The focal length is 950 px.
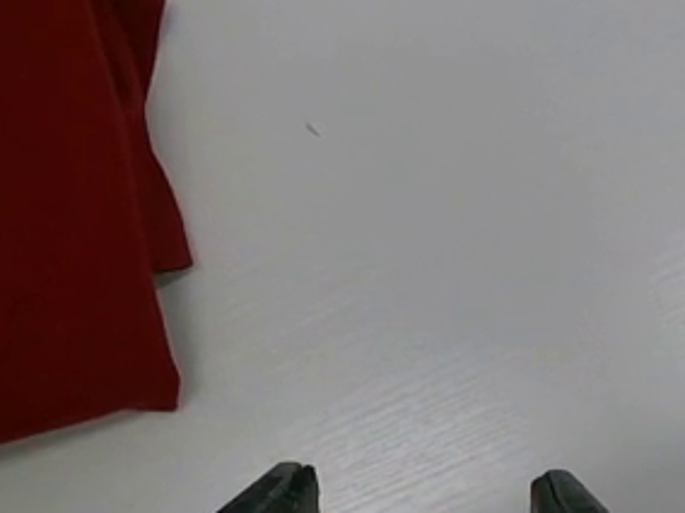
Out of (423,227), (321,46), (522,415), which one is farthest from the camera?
(321,46)

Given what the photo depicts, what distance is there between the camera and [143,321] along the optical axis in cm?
33.7

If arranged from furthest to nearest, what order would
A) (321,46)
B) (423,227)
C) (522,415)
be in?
(321,46), (423,227), (522,415)

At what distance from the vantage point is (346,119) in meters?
0.373

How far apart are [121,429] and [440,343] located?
0.123m

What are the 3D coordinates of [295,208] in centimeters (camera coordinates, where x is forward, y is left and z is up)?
(36.8, 1.7, 1.7)

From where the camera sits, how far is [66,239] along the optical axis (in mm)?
334

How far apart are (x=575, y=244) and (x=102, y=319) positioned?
0.557ft

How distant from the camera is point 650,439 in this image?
324mm

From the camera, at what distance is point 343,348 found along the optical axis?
351mm

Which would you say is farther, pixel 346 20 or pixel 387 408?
pixel 346 20

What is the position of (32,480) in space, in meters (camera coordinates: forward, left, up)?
(0.359, 0.115, -0.084)

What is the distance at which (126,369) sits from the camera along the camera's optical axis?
336 mm

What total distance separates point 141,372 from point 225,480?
0.164 feet

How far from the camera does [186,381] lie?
14.10 inches

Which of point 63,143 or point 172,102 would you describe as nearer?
point 63,143

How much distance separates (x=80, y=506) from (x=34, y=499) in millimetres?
18

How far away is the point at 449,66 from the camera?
1.219 ft

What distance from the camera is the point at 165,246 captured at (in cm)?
35.8

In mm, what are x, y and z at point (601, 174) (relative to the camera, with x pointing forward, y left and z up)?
(351, -97, 31)

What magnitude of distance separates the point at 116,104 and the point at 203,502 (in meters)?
0.143

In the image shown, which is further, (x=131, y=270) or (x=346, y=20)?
(x=346, y=20)

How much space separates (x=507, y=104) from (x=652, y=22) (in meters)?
0.064
